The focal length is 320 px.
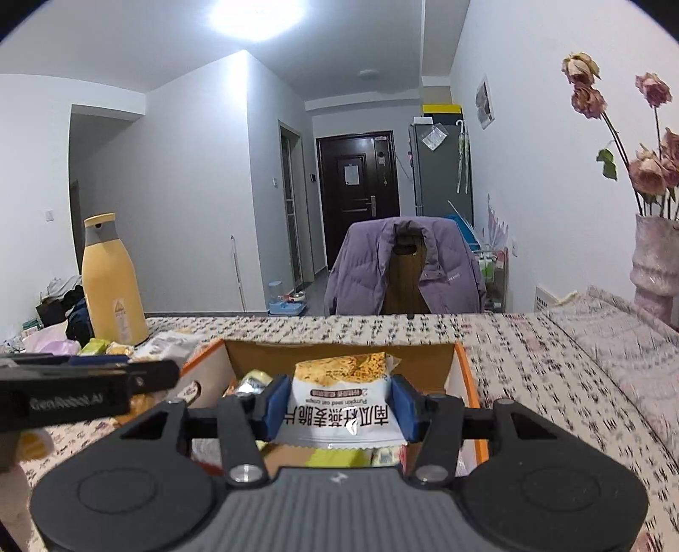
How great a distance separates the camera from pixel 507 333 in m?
0.522

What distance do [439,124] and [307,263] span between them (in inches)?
94.45

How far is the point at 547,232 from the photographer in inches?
46.30

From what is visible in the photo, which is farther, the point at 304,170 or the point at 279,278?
the point at 304,170

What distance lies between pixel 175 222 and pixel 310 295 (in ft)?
5.610

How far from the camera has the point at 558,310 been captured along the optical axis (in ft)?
1.881

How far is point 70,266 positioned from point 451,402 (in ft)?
9.773

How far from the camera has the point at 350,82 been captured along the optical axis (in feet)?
11.001

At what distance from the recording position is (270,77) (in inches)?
108.87

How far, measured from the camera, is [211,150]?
8.294 ft

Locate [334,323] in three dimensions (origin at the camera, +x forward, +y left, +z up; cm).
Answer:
(66.5, 1.2, -3.4)

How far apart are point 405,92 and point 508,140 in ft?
9.932

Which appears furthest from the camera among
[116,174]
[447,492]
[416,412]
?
[116,174]

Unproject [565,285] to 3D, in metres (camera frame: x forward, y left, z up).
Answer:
(1.036, -0.906, 0.087)

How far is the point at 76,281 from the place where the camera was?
1916 millimetres

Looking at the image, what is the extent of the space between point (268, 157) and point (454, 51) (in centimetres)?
220.0

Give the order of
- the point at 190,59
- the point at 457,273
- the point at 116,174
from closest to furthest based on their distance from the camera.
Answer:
the point at 457,273
the point at 190,59
the point at 116,174

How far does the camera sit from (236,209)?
8.778ft

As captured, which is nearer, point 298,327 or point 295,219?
point 298,327

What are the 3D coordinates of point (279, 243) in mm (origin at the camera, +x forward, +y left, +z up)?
(3272, 642, 675)

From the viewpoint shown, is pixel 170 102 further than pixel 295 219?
No

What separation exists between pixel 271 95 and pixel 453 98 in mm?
2001

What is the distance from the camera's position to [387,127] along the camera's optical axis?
13.347 ft
